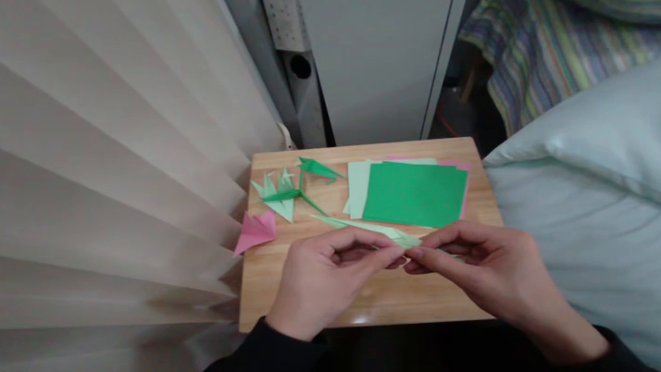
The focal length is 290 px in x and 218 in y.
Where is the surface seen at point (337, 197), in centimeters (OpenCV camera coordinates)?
(1.2, 2.5, 49.9)

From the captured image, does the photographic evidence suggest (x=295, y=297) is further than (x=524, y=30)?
No

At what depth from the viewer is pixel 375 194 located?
1.599ft

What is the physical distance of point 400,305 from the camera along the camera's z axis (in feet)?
1.175

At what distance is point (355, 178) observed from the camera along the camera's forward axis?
51.7 cm

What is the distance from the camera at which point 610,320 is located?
0.272 meters

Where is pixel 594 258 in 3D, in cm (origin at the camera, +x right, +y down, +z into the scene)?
(32.9, 11.6, 32.2)

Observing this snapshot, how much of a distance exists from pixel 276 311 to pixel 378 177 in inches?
14.35

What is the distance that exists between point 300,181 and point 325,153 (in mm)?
92

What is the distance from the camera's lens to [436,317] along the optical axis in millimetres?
333

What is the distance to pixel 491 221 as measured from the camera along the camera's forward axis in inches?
16.53

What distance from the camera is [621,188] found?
1.110 ft

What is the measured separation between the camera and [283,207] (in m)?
0.492

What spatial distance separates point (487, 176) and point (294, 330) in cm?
45.1

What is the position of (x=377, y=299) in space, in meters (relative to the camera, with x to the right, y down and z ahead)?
(0.064, 0.207, 0.372)

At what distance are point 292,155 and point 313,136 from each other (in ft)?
1.314

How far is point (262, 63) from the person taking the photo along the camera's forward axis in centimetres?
77.7

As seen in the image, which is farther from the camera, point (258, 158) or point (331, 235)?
point (258, 158)

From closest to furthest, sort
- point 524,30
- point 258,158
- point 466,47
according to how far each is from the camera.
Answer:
point 258,158
point 524,30
point 466,47

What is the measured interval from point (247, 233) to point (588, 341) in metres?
0.415

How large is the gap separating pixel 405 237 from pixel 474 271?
2.69 inches

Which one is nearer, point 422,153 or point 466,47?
point 422,153

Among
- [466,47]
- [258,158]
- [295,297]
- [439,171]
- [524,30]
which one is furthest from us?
[466,47]
